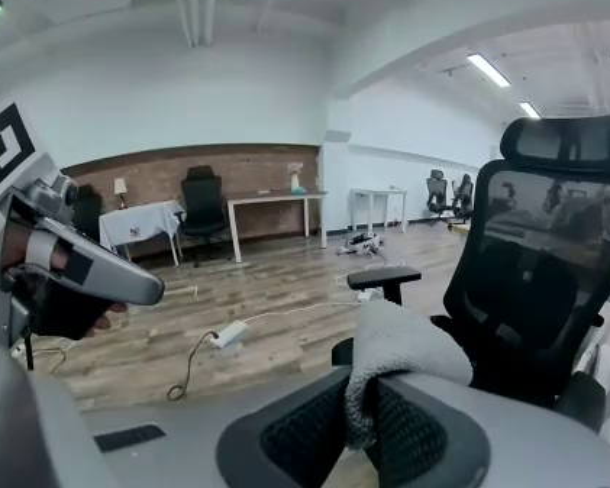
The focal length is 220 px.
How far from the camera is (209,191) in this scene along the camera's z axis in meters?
2.849

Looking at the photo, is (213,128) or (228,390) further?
(213,128)

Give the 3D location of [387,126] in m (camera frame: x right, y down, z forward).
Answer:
(1.339, -2.090, 3.409)

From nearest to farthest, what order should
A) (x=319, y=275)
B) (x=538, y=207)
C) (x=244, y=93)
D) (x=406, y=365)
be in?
(x=406, y=365) < (x=538, y=207) < (x=319, y=275) < (x=244, y=93)

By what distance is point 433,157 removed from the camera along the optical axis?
3.874 m

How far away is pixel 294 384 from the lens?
0.082 m

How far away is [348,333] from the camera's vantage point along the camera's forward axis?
127.4cm

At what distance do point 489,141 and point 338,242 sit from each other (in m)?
5.281

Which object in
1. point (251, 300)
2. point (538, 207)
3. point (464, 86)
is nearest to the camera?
point (538, 207)

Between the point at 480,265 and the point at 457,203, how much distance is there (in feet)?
12.948

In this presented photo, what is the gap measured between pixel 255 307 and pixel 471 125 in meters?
5.909

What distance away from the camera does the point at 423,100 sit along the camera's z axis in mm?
3431

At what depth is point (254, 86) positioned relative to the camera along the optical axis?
2.704 metres

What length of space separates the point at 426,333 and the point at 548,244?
1.870 ft

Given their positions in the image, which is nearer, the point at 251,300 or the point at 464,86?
the point at 251,300

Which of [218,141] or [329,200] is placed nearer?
[218,141]

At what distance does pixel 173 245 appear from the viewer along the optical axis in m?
2.582

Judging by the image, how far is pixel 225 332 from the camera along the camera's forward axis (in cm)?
136.2

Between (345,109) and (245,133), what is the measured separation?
1466mm

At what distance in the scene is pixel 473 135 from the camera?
4.056 m

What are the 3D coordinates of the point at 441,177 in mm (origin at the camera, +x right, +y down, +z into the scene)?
(2660, -1415, 3757)

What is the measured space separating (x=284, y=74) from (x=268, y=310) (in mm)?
3068

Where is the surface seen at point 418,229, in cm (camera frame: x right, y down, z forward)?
(211.4, -30.4, 376.4)
